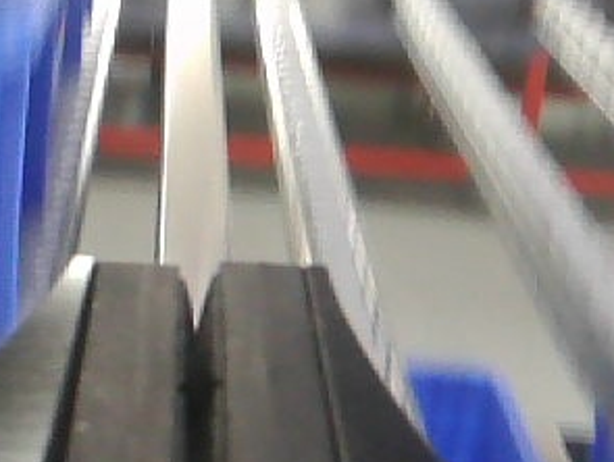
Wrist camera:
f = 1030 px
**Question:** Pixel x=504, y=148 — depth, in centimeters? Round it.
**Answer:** Estimated at 76 cm.

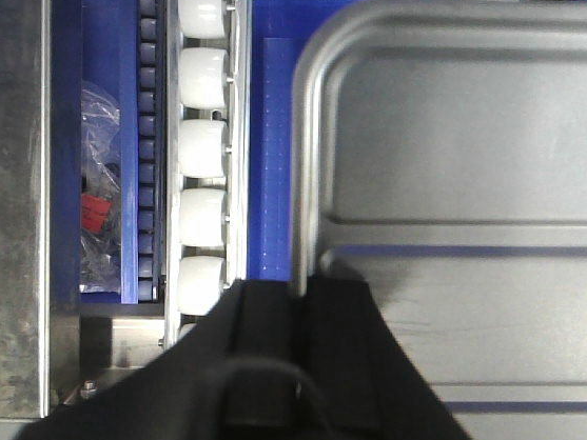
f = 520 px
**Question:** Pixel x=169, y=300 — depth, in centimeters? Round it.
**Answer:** Estimated at 27 cm.

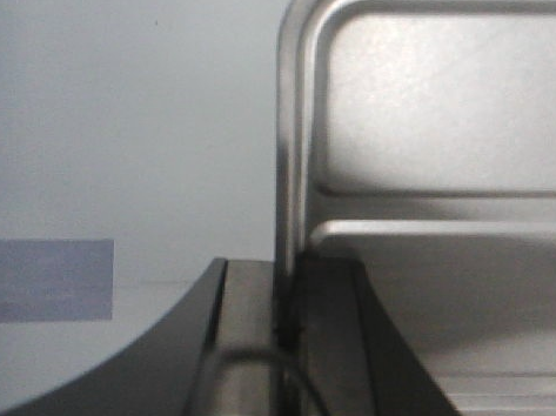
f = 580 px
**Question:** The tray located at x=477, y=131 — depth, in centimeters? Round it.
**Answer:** Estimated at 12 cm.

